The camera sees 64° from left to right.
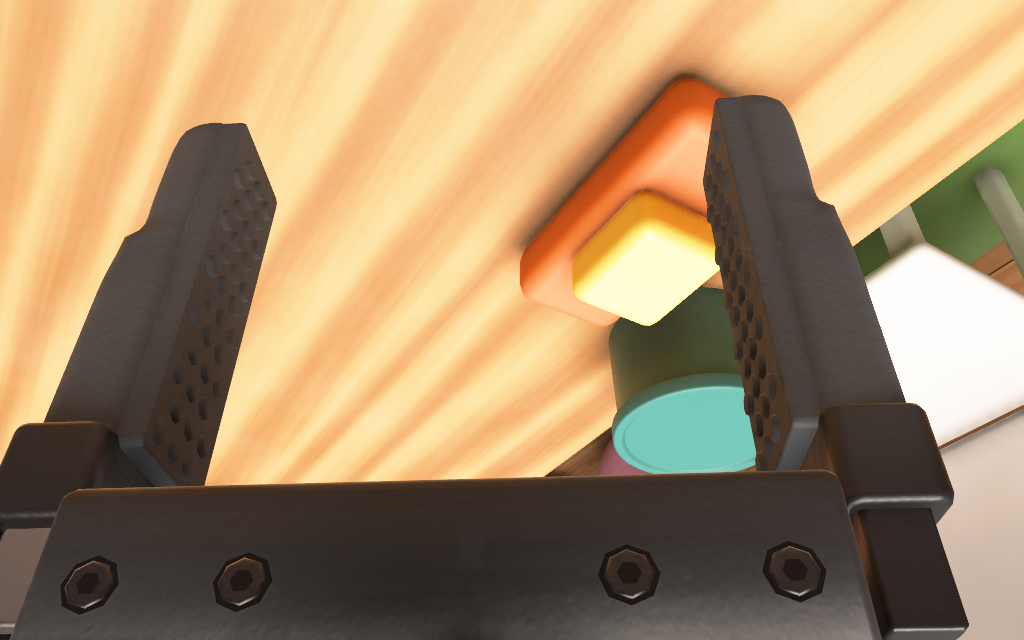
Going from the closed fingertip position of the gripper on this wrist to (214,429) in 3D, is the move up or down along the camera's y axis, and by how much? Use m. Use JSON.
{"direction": "down", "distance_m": 0.040}

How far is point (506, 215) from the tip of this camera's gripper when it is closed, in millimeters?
297

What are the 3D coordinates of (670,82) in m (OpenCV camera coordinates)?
(0.069, -0.104, 0.359)

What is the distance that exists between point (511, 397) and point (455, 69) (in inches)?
10.26

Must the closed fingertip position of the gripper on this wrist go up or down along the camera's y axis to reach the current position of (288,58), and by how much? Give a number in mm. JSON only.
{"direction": "up", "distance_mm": 85}

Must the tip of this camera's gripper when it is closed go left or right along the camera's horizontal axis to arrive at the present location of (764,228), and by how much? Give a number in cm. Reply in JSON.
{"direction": "right", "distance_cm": 3.6}

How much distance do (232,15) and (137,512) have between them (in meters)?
0.31

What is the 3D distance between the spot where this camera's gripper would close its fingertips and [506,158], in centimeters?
27.0

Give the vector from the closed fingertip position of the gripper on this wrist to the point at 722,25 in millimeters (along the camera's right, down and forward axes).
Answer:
(91, -95, 210)

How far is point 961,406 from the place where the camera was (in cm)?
99.6

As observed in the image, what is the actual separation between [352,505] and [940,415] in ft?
3.58

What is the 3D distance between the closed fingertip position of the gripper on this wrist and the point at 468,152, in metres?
0.27

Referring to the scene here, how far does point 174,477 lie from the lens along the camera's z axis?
0.316 ft

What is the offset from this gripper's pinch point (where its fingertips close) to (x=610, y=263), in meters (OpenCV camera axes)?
(0.048, 0.001, 0.236)

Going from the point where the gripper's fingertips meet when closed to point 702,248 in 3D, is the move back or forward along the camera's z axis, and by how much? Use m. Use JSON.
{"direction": "forward", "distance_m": 0.231}

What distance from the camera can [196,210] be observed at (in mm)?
111

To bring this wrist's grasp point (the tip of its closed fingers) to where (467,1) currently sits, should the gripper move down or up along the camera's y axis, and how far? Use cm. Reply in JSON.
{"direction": "up", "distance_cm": 10.1}

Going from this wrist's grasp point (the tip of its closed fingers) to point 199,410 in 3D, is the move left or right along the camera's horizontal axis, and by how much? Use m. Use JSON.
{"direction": "left", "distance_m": 0.035}

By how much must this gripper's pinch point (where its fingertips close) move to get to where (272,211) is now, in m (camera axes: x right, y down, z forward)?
(-0.033, 0.009, 0.003)

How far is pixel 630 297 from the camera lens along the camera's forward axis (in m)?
0.38
